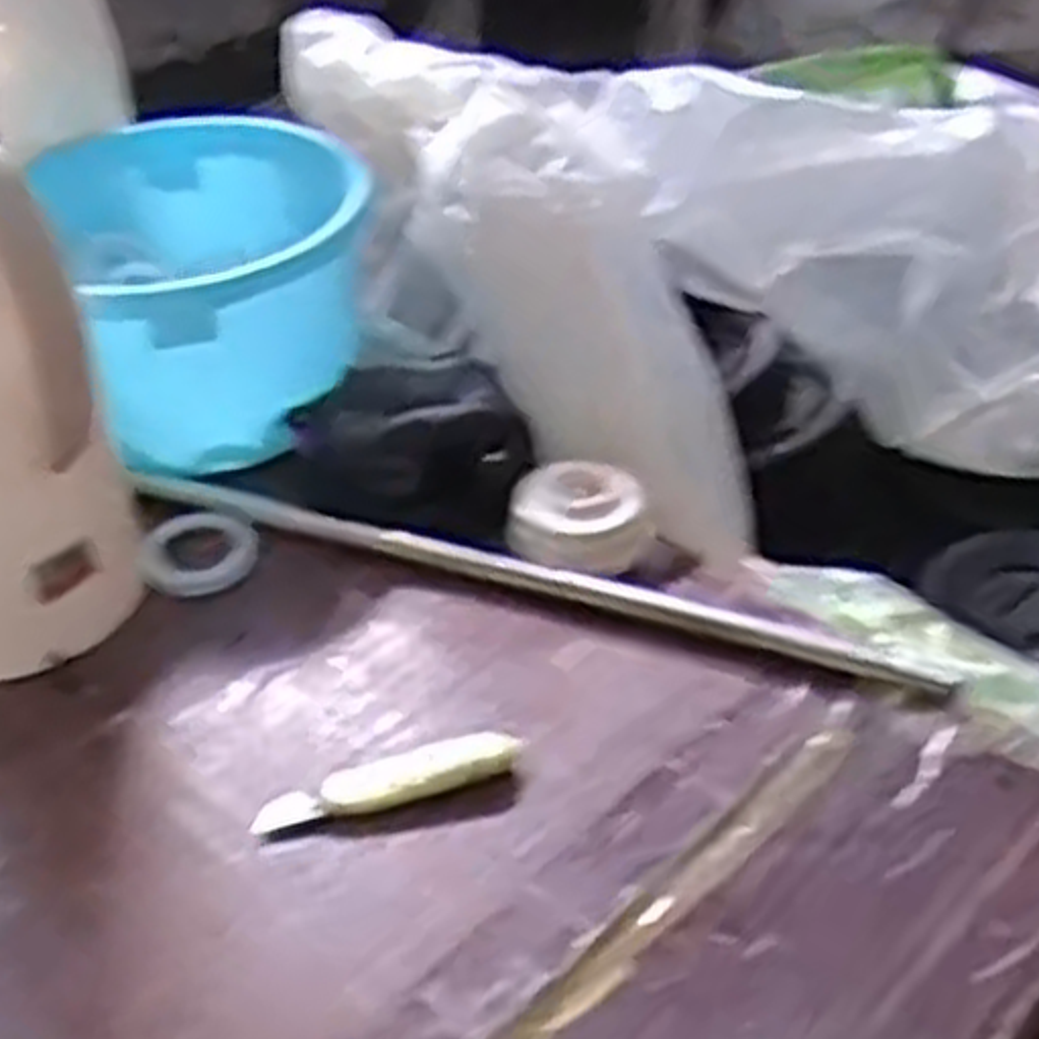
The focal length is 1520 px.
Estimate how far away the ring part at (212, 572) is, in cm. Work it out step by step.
Edge pixels: (141, 553), (259, 553)
Physical span ≈ 6.1 cm
Span in the image = 259 - 141 = 118 px
Distance from the camera = focal length × physical span / span in the image = 1520 × 6.1 / 118 = 78.6 cm
